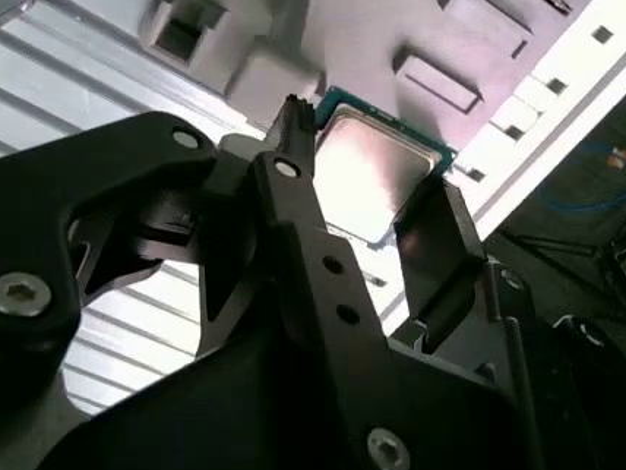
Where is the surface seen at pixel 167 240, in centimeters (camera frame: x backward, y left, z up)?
(-11.1, 2.8, -0.1)

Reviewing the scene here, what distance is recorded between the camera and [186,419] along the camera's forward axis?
6.7cm

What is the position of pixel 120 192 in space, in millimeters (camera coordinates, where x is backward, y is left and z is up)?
(-91, 30, 7)

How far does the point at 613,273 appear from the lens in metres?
1.32

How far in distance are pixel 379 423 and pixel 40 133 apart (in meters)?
0.40

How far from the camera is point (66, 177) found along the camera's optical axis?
0.09 metres

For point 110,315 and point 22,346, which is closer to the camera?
point 22,346

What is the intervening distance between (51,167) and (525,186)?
1.241 ft

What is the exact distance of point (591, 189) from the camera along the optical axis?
1397 millimetres

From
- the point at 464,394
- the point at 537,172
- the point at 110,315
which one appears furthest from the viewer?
the point at 110,315

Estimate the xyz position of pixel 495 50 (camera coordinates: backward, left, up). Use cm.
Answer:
(-34.5, -11.1, 11.2)

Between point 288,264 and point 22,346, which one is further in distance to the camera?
point 288,264

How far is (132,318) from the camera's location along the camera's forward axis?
504mm

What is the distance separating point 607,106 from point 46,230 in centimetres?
38.2

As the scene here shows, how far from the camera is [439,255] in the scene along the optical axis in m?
0.14

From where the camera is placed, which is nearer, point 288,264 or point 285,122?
point 288,264

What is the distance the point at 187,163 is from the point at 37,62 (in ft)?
1.05

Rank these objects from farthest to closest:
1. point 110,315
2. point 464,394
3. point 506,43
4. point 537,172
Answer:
point 110,315 → point 537,172 → point 506,43 → point 464,394

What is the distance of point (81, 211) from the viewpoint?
3.31 inches

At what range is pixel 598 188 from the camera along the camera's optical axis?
4.571 feet

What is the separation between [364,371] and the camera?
0.243 feet

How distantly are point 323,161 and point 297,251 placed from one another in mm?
64

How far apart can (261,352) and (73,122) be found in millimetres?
361
